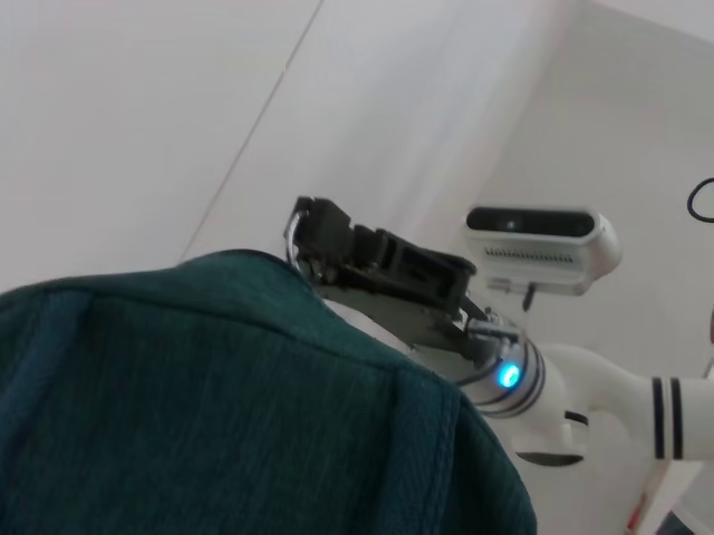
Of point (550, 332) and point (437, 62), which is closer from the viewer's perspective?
point (437, 62)

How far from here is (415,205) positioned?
1.29 meters

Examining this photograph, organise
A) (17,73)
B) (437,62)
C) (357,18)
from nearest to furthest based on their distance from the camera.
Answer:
(17,73)
(357,18)
(437,62)

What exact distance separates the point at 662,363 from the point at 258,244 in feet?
3.91

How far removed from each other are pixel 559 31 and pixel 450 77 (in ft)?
2.22

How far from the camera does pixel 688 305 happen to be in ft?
5.29

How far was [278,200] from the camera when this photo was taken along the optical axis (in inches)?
31.54

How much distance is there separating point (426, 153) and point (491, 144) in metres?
0.43

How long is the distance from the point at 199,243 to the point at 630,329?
1254 mm

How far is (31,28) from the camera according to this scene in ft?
1.40

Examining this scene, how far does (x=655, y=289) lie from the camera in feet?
5.34

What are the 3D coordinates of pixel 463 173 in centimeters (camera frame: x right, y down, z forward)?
(24.8, -21.3, 148.7)

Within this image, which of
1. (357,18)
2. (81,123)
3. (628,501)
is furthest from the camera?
(628,501)

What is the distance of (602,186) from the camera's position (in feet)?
5.49

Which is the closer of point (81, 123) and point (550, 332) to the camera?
point (81, 123)

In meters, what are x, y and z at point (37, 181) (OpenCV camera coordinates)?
(-0.220, -0.063, 0.483)

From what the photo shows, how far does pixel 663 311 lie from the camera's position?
5.315 ft

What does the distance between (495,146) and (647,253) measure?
443 mm

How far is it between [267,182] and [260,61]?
0.15 metres

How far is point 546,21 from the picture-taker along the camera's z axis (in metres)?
1.49

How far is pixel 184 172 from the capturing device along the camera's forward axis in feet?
2.04

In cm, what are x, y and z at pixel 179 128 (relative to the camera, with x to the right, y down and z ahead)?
(-14.7, -12.2, 58.8)

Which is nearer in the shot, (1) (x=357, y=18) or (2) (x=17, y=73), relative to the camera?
(2) (x=17, y=73)
